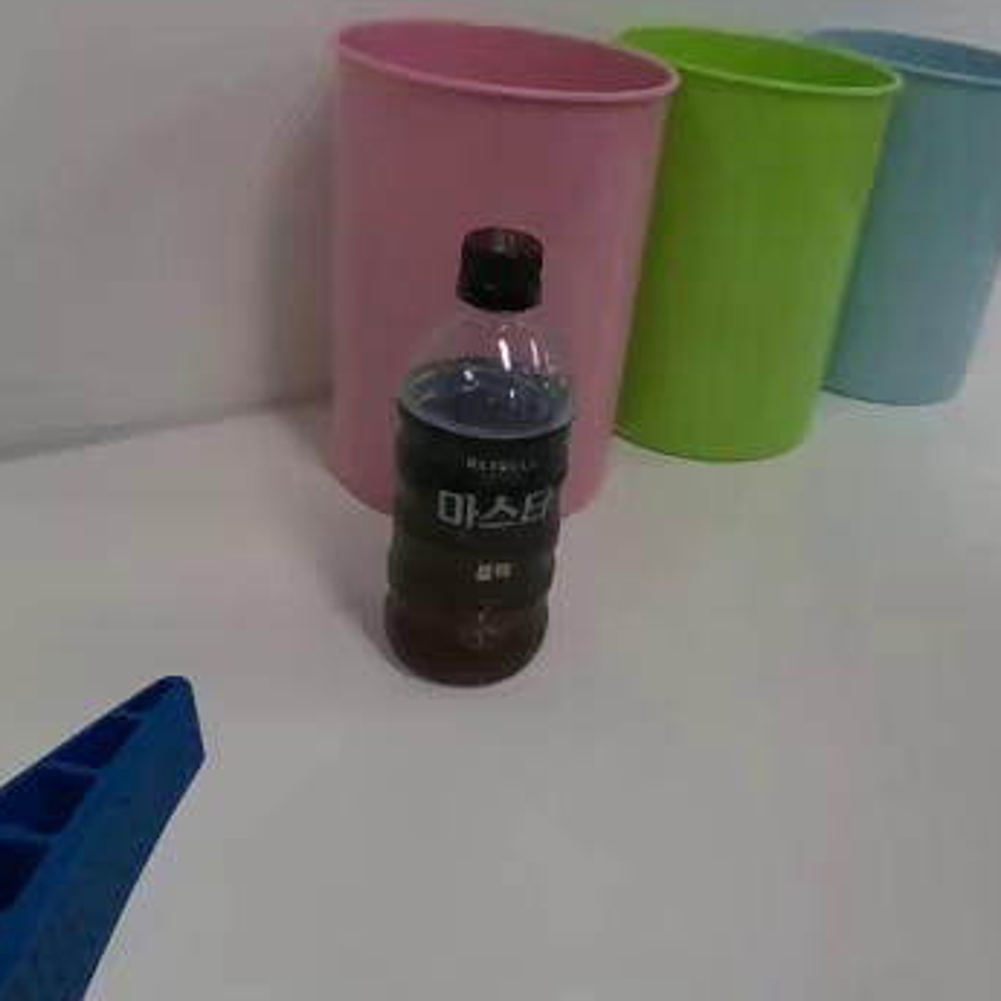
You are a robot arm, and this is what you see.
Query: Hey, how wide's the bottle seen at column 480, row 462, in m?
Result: approximately 0.066 m
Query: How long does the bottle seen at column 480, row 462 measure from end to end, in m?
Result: approximately 0.187 m
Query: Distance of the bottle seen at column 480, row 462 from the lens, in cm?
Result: approximately 41.8 cm
